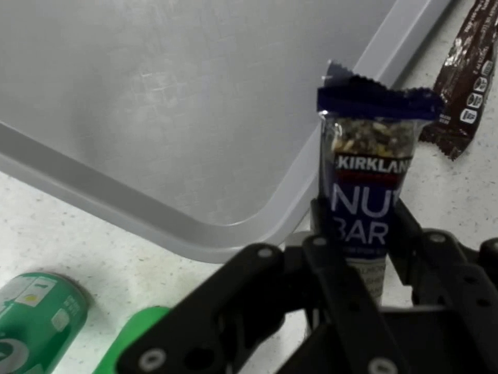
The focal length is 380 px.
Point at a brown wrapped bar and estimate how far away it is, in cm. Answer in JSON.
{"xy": [471, 83], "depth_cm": 19.9}
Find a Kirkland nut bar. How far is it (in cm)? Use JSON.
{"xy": [370, 150], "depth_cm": 13.5}
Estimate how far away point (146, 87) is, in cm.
21.7
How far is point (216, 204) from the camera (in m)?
0.25
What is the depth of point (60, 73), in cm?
21.1
